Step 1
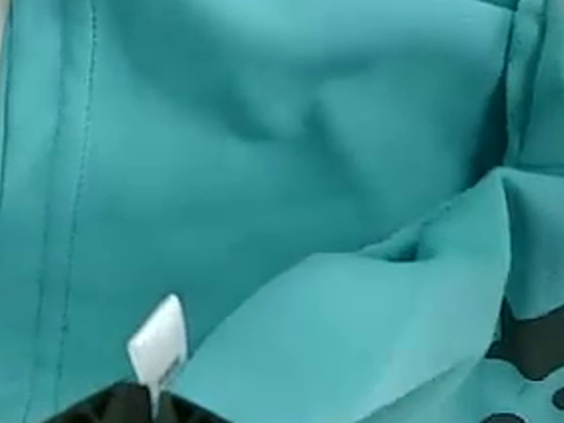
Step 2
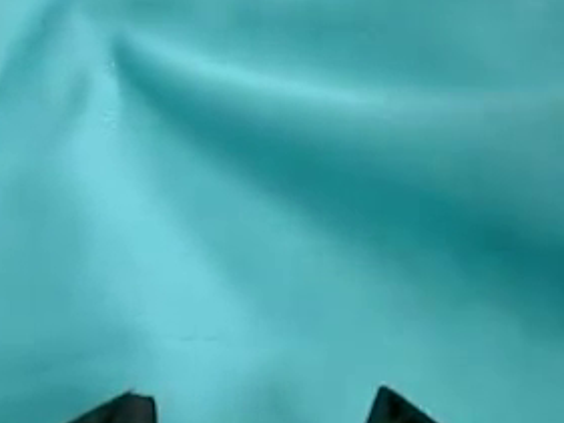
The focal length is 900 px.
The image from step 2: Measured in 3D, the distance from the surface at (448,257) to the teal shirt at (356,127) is 0.029 m.
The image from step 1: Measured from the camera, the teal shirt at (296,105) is 0.223 m away.
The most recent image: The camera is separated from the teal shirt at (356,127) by 0.170 m.
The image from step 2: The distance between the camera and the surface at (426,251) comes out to 0.163 m.
